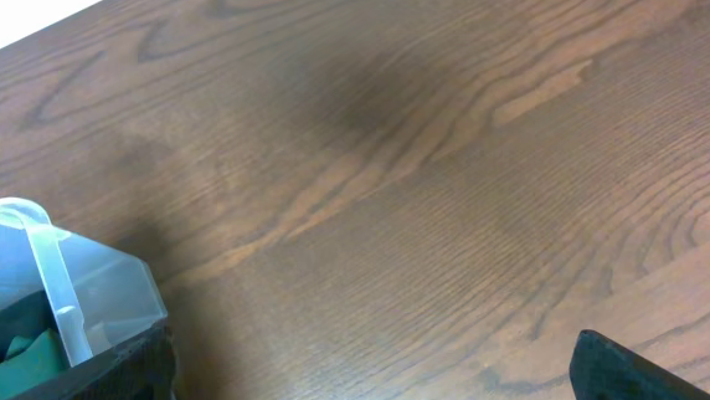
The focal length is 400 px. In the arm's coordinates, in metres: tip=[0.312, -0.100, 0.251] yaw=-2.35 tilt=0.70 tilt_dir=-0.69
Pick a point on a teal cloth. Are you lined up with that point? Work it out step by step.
Teal cloth: at (35, 363)
Spot straight below the gripper: (395, 333)
Error right in the image ≈ -0.191 m
Error up in the image ≈ -0.014 m
Image right, in the arm's axes = (cos(yaw), sin(yaw)) = (cos(-2.35), sin(-2.35)) = (-0.703, -0.711)
Image up, in the arm's axes = (-sin(yaw), cos(yaw)) = (0.711, -0.703)
Move = error right × image right + error up × image up = -0.191 × (-0.703, -0.711) + (-0.014) × (0.711, -0.703) = (0.124, 0.146) m
Goal = tip + move = (0.312, -0.100) + (0.124, 0.146) = (0.436, 0.046) m
Length of the move = √(0.124² + 0.146²) = 0.192 m
Lined up (within 0.02 m)? 0.192 ≥ 0.02, so no
